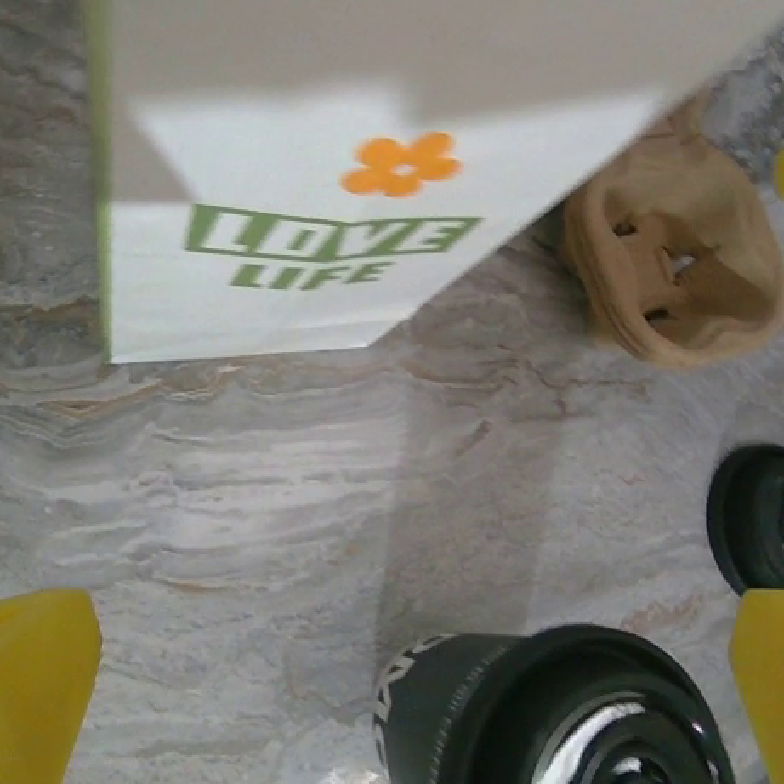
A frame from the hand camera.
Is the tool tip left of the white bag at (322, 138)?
No
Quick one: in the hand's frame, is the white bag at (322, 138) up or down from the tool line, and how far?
Up by 0.058 m
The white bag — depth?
0.125 m
